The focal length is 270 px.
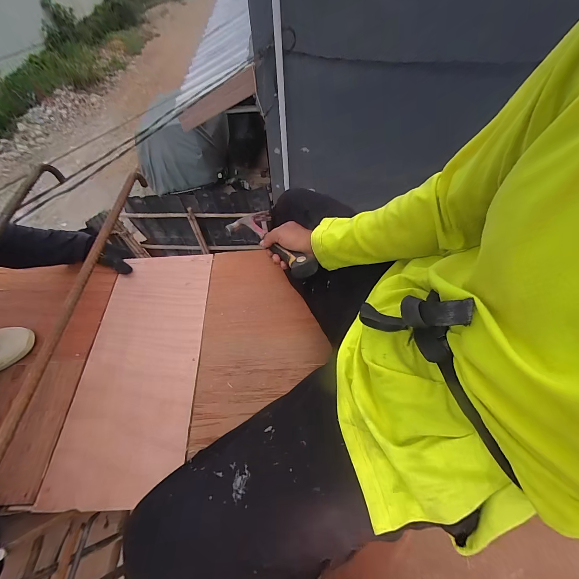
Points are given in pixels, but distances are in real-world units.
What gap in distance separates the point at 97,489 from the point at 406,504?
0.461 meters

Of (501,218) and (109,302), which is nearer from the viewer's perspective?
(501,218)

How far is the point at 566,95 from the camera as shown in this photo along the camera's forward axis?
0.549ft

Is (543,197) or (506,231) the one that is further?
(506,231)

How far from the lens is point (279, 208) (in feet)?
2.179

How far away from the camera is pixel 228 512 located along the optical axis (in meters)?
0.285

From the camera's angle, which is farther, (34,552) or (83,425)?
(83,425)

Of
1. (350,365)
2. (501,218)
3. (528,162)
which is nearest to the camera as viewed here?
(528,162)

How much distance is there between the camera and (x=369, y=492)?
0.961 ft

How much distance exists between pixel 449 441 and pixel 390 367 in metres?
0.089

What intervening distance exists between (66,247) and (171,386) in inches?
16.69

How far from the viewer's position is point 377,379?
1.049 feet

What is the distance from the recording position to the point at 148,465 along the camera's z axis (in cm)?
44.7

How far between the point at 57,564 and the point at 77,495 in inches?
3.07

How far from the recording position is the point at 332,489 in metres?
0.291

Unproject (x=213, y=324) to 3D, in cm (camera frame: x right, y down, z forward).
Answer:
(-16.3, 7.5, 58.3)

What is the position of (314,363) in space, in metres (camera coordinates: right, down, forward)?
(0.049, 0.144, 0.532)

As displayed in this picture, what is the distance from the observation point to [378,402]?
1.041 ft

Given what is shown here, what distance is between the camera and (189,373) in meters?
0.530

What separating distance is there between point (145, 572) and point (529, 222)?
470mm

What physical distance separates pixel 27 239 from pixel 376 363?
74.0 cm

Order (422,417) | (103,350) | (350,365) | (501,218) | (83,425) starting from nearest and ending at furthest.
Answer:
1. (501,218)
2. (422,417)
3. (350,365)
4. (83,425)
5. (103,350)

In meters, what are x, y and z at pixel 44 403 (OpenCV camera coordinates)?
(-0.455, 0.212, 0.505)
